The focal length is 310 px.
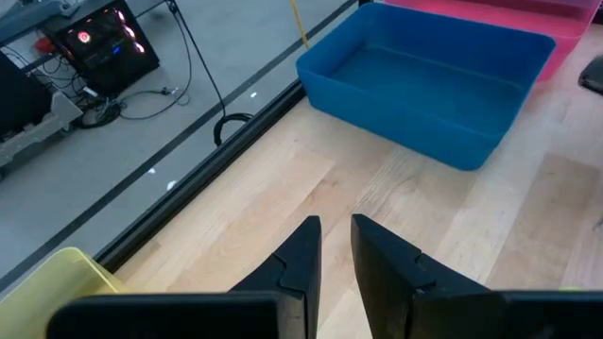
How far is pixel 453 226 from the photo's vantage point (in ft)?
0.979

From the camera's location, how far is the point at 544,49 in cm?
34.8

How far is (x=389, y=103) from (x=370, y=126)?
0.059 m

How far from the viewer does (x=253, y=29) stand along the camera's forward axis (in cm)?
235.7

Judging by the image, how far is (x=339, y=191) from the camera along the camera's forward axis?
1.132ft

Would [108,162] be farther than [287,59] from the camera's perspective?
No

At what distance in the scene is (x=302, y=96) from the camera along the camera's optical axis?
45.1cm

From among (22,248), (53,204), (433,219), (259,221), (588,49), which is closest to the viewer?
(433,219)

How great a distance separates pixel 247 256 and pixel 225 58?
211.7cm

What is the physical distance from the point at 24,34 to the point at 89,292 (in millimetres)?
2316

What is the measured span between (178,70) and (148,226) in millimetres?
2123

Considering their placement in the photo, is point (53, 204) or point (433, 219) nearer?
point (433, 219)

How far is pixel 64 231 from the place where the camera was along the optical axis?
4.849ft

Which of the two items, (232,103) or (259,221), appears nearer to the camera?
(259,221)

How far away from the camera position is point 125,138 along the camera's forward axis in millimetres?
1827

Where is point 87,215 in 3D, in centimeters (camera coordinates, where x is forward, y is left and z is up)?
(151.2, 106.2, -23.0)

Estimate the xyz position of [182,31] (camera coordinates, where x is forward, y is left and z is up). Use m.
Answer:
(2.525, 0.977, 1.137)

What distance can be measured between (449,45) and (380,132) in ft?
0.549

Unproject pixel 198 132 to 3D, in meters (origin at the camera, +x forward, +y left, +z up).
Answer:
(1.744, 0.582, 0.209)

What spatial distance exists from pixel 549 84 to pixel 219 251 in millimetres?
457

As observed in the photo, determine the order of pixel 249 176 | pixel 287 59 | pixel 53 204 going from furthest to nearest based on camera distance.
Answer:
pixel 287 59, pixel 53 204, pixel 249 176

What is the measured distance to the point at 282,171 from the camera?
37.6 centimetres

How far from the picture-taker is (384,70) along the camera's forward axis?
45.5 centimetres
